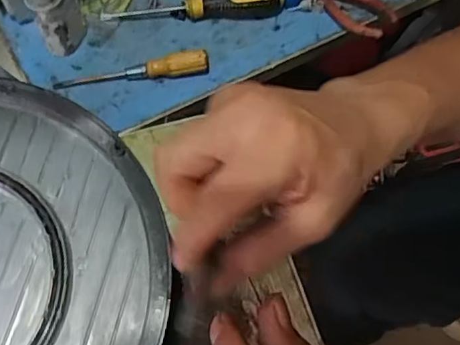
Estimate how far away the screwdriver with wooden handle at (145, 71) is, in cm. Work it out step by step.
Endpoints: (53, 86), (209, 60)
Physical span ≈ 15.8 cm
Span in pixels = √((209 - 53)² + (86 - 60)²) = 158 px
Focal length ≈ 540 px
Depth = focal length · physical span / span in pixels = 540 · 15.8 / 158 = 54.0 cm
